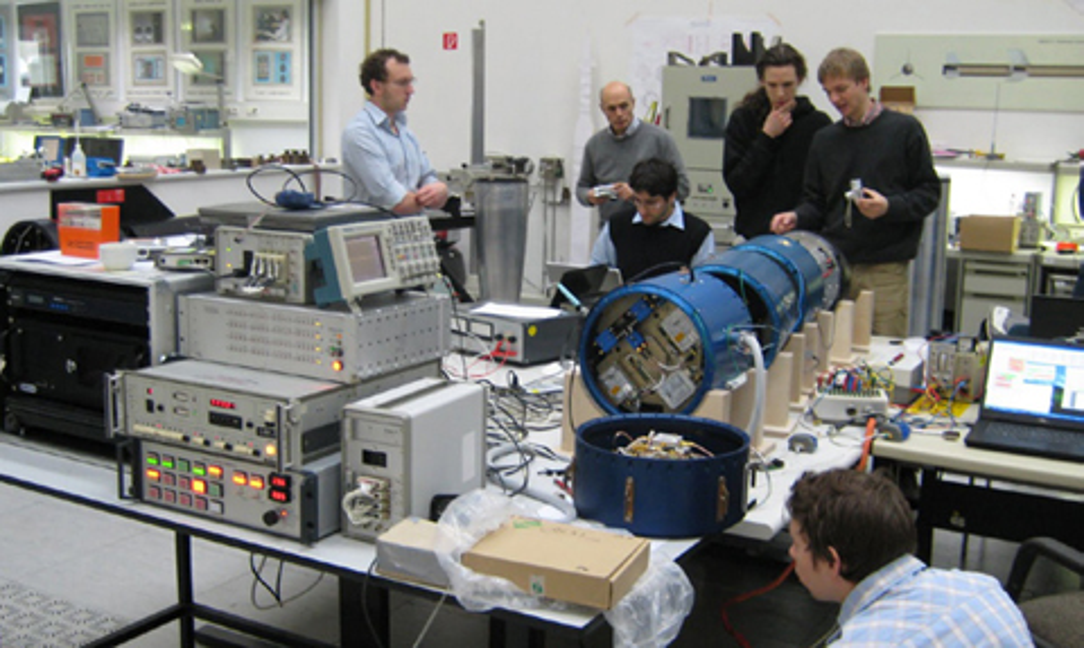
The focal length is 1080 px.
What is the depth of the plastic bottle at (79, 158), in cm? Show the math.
Edge pixels: (78, 138), (82, 178)
True size ≈ 23.8 cm
Size in the image = √((82 − 78)² + (178 − 138)²) = 40 px
Depth = focal length × true size ÷ size in the image = 1080 × 23.8 ÷ 40 = 642.6 cm
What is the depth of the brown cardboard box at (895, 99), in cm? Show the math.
Edge pixels: (878, 98), (916, 98)
True size ≈ 21.1 cm
Size in the image = 916 − 878 = 38 px
Depth = focal length × true size ÷ size in the image = 1080 × 21.1 ÷ 38 = 599.7 cm
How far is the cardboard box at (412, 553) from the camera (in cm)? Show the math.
Edge pixels: (377, 573), (446, 573)
True size ≈ 11.6 cm
Size in the image = 446 − 377 = 69 px
Depth = focal length × true size ÷ size in the image = 1080 × 11.6 ÷ 69 = 181.6 cm
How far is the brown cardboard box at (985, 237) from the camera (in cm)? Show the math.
Edge pixels: (958, 232), (1019, 235)
True size ≈ 31.4 cm
Size in the image = √((1019 − 958)² + (235 − 232)²) = 61 px
Depth = focal length × true size ÷ size in the image = 1080 × 31.4 ÷ 61 = 555.9 cm
